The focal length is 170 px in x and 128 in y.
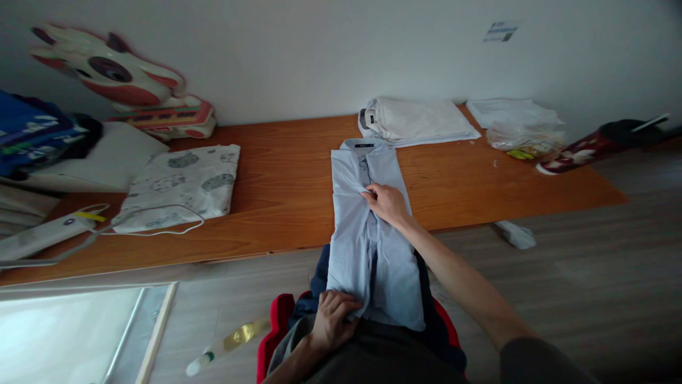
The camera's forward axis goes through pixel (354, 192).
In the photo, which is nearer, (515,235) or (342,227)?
(342,227)

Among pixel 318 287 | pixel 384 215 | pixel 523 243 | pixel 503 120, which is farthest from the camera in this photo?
pixel 523 243

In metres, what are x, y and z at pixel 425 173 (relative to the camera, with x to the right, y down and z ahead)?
(0.208, -0.074, 0.483)

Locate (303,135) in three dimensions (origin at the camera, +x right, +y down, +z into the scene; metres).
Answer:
(-0.174, -0.262, 0.572)

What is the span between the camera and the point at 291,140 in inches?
22.07

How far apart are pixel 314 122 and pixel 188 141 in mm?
444

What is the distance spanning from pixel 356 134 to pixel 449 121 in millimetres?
316

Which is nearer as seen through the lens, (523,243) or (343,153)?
(343,153)

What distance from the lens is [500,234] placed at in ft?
2.905

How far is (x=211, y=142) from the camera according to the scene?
0.572 m

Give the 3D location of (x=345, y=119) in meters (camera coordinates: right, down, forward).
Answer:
(-0.031, -0.361, 0.611)

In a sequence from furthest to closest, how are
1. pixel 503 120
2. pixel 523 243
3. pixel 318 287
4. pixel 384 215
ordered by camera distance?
1. pixel 523 243
2. pixel 503 120
3. pixel 318 287
4. pixel 384 215

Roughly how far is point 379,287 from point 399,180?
0.359 metres

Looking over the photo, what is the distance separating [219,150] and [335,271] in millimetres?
586

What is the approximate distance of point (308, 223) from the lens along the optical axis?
416mm

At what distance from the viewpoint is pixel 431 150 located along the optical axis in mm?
535

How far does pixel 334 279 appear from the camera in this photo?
400 mm

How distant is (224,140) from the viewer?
57.3 centimetres

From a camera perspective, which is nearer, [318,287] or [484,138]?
[318,287]

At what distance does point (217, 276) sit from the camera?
0.839 meters

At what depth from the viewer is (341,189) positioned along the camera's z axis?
17.06 inches

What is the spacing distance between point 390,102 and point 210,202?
0.684 m

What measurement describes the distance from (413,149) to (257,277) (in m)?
1.080
